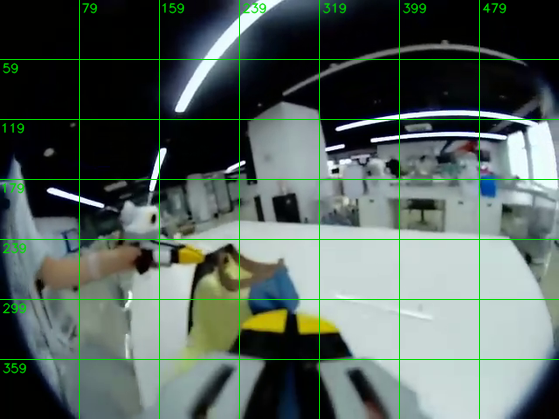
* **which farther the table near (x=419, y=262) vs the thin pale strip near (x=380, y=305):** The table
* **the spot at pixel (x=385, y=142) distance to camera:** 5.20 m
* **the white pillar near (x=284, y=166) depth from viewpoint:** 2.92 m
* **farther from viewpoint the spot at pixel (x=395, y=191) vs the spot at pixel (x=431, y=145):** The spot at pixel (x=431, y=145)
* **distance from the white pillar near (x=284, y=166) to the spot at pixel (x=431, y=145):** 5.24 m
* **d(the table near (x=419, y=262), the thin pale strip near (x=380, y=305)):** 0.28 m
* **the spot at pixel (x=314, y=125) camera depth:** 3.13 m
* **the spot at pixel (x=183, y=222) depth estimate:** 5.09 m
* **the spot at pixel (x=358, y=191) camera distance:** 2.35 m
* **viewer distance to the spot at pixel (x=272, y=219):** 3.39 m
